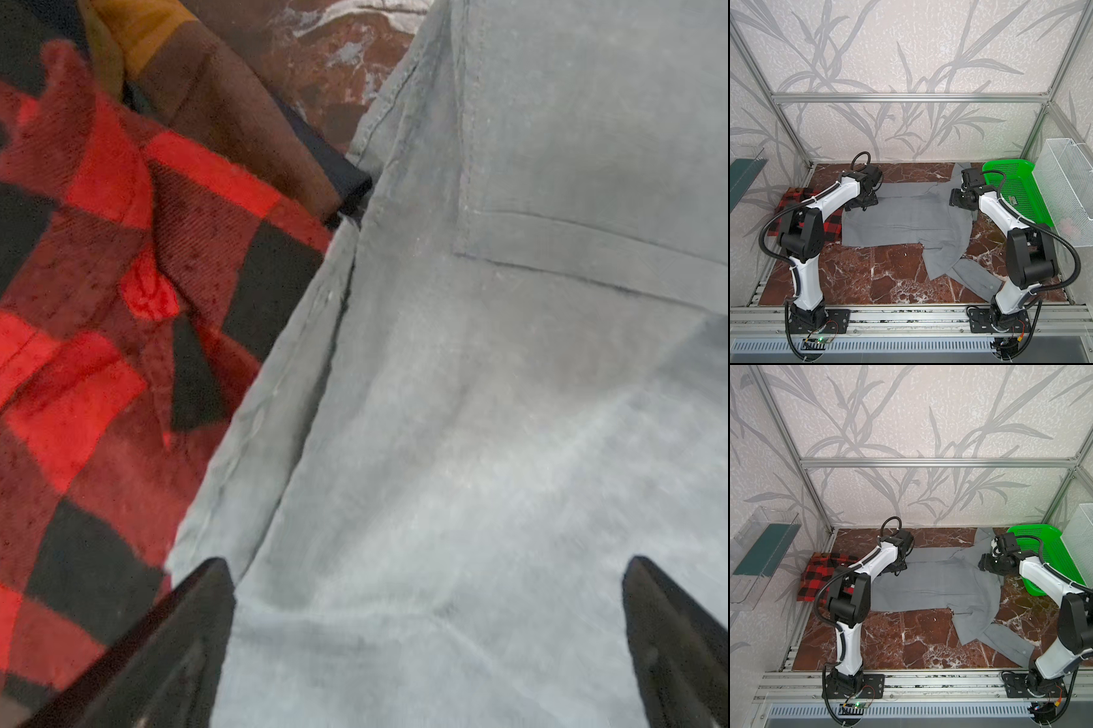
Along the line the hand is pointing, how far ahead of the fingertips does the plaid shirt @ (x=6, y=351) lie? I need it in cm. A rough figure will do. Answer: Approx. 5 centimeters.
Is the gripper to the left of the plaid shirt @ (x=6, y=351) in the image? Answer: No.
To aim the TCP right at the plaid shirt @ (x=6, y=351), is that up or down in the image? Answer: Up.
